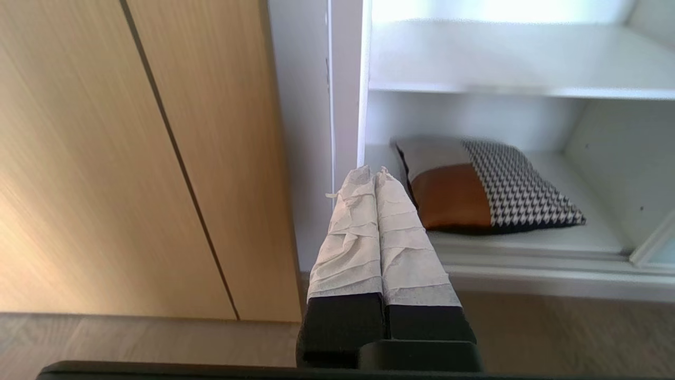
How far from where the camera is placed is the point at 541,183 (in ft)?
3.188

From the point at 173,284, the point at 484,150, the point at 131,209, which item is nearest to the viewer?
the point at 131,209

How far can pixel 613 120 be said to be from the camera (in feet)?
3.407

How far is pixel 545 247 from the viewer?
95.8 centimetres

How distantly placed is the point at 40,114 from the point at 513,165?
1.125m

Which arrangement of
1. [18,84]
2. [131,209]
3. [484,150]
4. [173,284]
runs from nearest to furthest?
[18,84]
[131,209]
[173,284]
[484,150]

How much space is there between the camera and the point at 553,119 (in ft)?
4.035

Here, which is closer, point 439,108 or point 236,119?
point 236,119

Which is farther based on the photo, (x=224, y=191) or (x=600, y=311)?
(x=600, y=311)

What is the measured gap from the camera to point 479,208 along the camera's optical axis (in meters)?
0.920

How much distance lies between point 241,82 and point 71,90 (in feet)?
0.791

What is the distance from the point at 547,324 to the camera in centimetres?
86.9

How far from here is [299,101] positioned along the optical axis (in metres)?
0.594

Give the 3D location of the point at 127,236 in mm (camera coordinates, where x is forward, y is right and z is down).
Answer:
(671, -412, 80)

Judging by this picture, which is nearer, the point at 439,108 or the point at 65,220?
the point at 65,220

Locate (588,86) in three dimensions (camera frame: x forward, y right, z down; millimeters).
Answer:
(674, 501, -218)

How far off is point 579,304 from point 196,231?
98.1cm

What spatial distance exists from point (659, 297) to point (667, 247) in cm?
15.2

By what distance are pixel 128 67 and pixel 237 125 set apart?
0.152 meters

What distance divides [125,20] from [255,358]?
71.7 cm

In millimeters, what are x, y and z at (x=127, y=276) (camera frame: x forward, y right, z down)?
(763, -468, 181)

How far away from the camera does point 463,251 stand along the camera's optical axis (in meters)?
0.955

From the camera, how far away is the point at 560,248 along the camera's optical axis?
3.129ft
